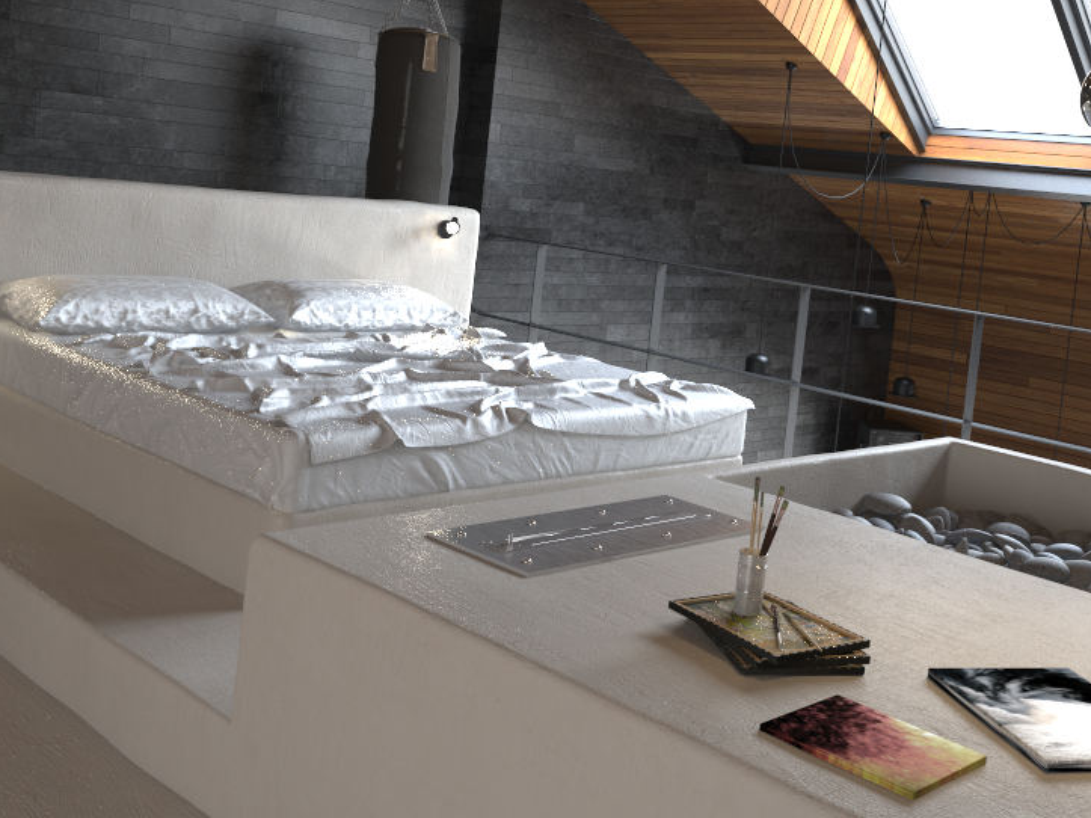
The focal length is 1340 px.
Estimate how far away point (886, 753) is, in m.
1.841
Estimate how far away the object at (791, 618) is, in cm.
222.6
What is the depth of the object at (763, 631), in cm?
222.6
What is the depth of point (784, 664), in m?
2.220
